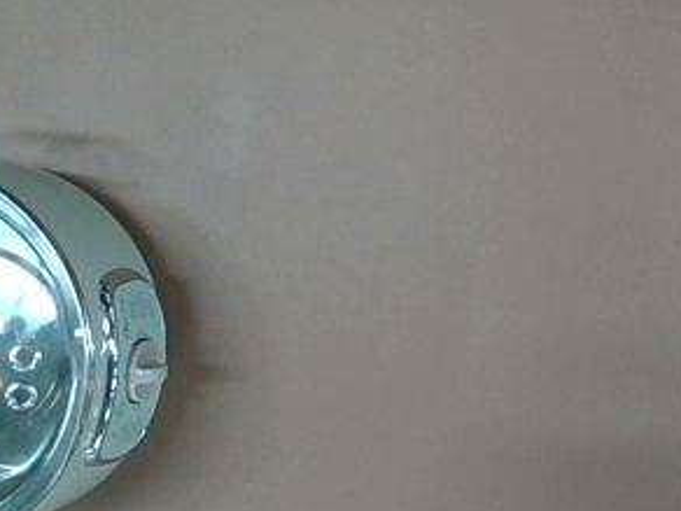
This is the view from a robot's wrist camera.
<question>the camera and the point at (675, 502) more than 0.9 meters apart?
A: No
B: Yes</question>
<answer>A</answer>
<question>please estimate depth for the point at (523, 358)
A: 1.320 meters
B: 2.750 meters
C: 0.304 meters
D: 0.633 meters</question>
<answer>D</answer>
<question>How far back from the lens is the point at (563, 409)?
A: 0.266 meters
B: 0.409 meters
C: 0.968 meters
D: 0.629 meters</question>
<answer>D</answer>
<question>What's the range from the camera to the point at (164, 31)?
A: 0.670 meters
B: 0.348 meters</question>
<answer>A</answer>
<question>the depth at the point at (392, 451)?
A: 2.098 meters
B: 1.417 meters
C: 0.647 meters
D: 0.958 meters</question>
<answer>C</answer>
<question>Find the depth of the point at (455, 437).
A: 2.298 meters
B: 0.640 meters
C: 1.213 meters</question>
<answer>B</answer>
